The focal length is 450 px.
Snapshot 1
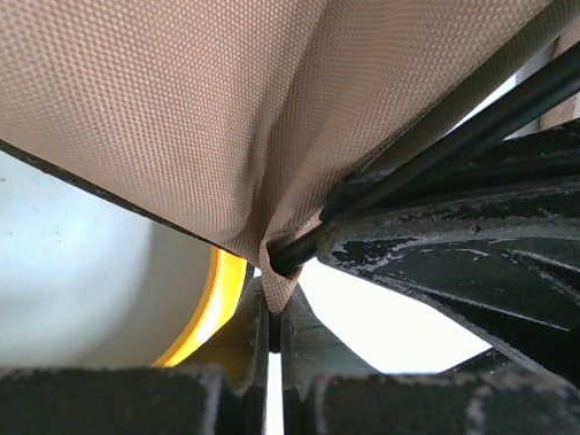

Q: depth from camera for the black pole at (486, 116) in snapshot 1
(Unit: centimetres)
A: 7.8 cm.
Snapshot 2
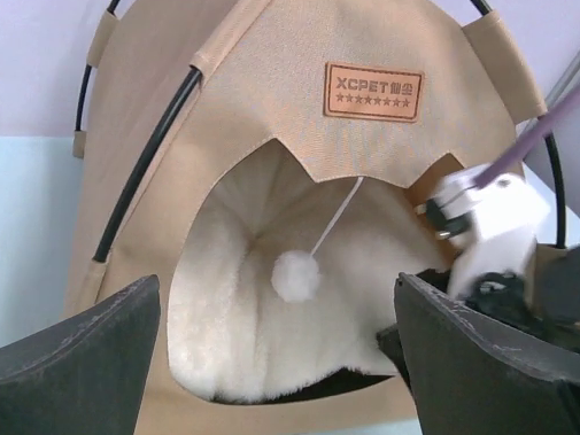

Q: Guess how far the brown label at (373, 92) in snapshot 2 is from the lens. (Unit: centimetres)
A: 26.7 cm.
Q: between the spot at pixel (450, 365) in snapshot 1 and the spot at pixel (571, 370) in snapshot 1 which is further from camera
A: The spot at pixel (450, 365) in snapshot 1.
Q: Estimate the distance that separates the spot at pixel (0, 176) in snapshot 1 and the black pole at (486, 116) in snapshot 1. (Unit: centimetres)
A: 20.5 cm.
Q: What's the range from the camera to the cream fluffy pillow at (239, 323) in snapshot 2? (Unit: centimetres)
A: 36.0 cm.
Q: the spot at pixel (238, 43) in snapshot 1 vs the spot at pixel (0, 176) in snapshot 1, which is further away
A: The spot at pixel (0, 176) in snapshot 1.
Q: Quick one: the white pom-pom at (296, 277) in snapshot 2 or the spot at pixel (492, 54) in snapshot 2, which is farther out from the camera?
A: The white pom-pom at (296, 277) in snapshot 2.
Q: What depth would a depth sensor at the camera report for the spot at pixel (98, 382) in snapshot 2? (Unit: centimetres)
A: 9.8 cm.
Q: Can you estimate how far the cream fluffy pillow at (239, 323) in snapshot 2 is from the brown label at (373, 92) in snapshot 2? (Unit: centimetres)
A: 20.5 cm.
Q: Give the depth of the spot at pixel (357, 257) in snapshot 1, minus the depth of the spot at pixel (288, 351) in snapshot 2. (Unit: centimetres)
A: -27.5 cm.
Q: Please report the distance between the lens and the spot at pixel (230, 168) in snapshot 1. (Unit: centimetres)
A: 10.9 cm.
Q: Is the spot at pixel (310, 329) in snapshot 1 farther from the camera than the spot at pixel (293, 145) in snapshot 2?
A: No.
